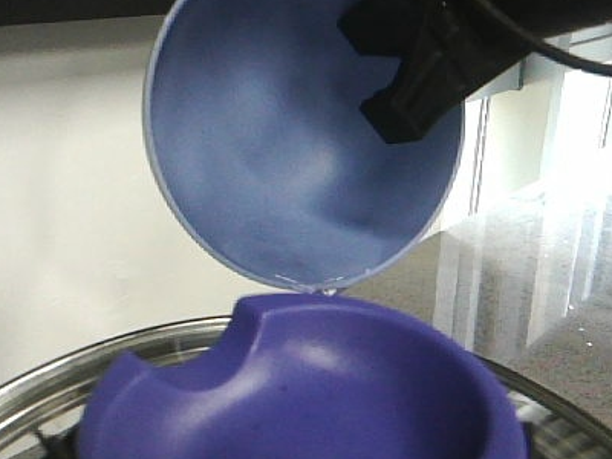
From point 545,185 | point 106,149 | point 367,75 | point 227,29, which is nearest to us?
point 227,29

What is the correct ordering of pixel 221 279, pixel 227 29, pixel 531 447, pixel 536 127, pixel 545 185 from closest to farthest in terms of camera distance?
pixel 531 447 → pixel 227 29 → pixel 221 279 → pixel 545 185 → pixel 536 127

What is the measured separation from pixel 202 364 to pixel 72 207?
1.438 feet

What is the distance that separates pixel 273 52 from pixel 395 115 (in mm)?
86

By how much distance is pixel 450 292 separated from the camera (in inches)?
31.06

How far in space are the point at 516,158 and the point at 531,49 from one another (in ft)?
4.971

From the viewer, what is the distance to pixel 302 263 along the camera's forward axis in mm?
338

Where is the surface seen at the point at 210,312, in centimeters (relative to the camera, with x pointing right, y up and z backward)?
(-8.4, -7.3, -65.5)

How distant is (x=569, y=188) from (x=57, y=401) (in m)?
0.985

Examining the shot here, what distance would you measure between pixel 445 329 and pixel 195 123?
45.0 cm

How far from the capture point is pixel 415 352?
109 millimetres

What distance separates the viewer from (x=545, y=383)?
2.082 ft

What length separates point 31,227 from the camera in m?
0.500

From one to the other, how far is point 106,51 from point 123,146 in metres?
0.067

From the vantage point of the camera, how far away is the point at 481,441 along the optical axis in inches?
3.77

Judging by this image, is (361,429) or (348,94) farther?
(348,94)

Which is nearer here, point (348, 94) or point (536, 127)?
point (348, 94)

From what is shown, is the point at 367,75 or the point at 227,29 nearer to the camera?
the point at 227,29

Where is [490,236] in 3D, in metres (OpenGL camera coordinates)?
(0.227, -0.009, -0.932)

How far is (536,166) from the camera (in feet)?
5.652

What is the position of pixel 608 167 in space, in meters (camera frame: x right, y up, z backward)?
(0.475, 0.097, -1.198)

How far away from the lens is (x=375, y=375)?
109 millimetres

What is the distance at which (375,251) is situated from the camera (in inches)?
13.42
